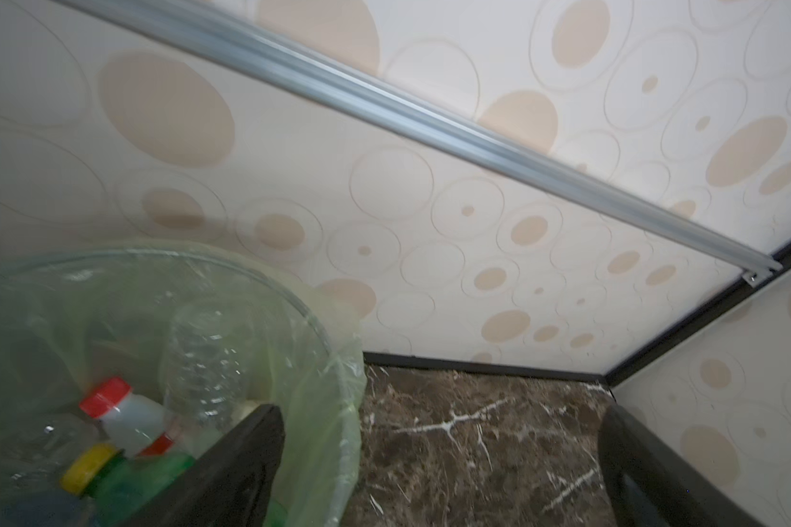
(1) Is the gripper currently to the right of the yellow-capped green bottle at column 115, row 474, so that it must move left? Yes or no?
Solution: yes
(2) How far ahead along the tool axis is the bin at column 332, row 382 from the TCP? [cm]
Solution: Approximately 11.2 cm.
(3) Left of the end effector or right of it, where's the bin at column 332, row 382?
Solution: Going by the photo, left.
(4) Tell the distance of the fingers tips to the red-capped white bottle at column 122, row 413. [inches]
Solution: The fingertips are 14.1 in from the red-capped white bottle at column 122, row 413.
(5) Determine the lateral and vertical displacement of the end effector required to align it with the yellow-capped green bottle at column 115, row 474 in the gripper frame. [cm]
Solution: To line the gripper up with the yellow-capped green bottle at column 115, row 474 in its own frame, it should move 26.2 cm to the left and 18.6 cm down.
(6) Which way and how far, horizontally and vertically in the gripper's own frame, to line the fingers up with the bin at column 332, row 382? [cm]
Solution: Aligning the claw with the bin at column 332, row 382 in the gripper frame takes 7.9 cm to the left and 11.0 cm down.
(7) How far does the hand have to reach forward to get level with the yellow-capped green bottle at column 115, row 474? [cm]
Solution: 9.4 cm along the approach axis.
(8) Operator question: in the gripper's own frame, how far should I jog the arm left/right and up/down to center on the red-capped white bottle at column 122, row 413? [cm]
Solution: Aligning the claw with the red-capped white bottle at column 122, row 413 in the gripper's own frame takes 28.5 cm to the left and 17.1 cm down.
